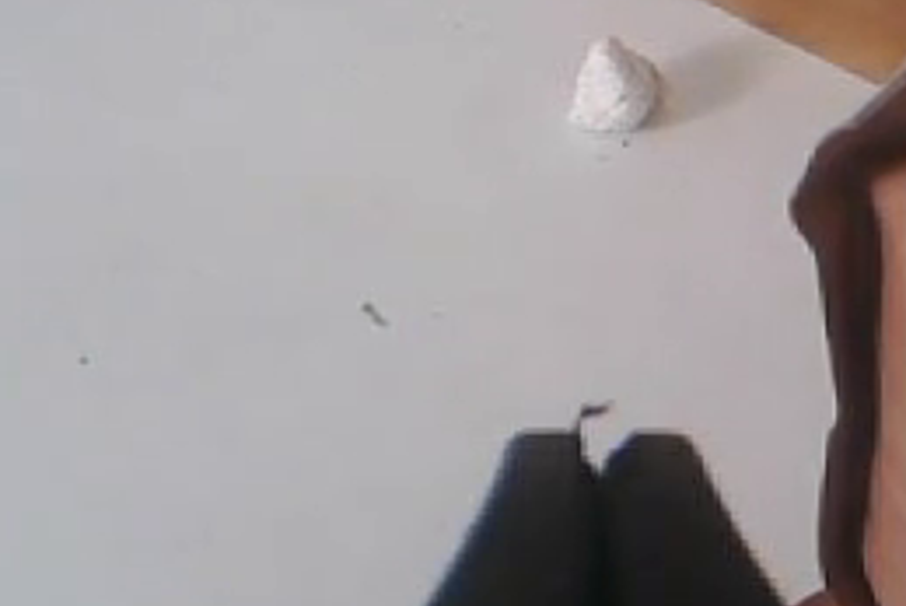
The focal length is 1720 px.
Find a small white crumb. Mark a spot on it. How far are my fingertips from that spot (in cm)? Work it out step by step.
Where the fingertips would meet: pixel (597, 557), depth ≈ 12.0 cm
Small white crumb: pixel (617, 96), depth ≈ 35.0 cm
Forward = object depth - fingertip depth = 35.0 - 12.0 = 23.0 cm
Right of the fingertips ≈ 0.7 cm
Down from the fingertips ≈ -3.2 cm
Straight-line distance = sqrt(forward^2 + right^2 + down^2) = sqrt(23.0^2 + 0.7^2 + (-3.2)^2) = 23.2 cm
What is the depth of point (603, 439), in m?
0.297
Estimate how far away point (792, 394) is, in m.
0.299
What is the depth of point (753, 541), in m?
0.278
